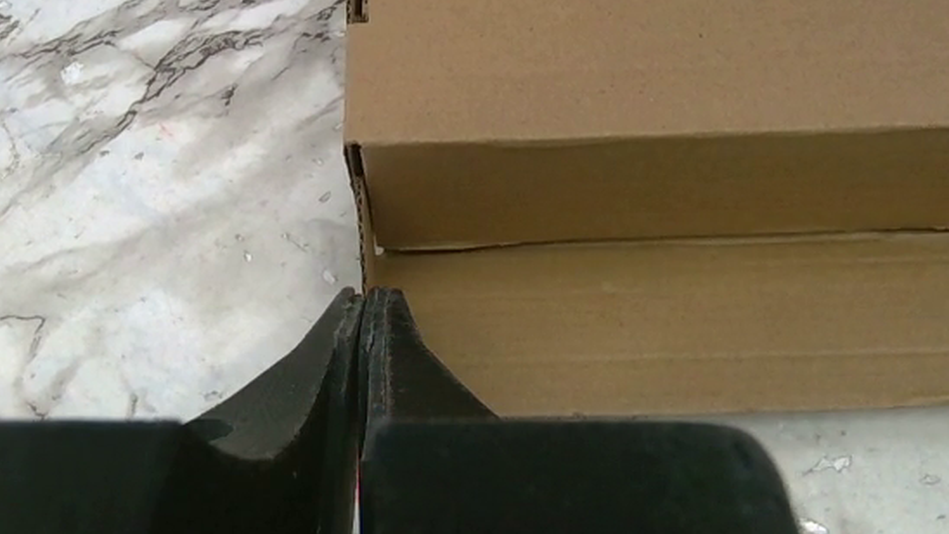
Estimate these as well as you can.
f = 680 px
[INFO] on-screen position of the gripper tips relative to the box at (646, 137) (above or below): below
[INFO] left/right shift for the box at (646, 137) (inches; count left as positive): -2.3
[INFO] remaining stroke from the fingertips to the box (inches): 0.8
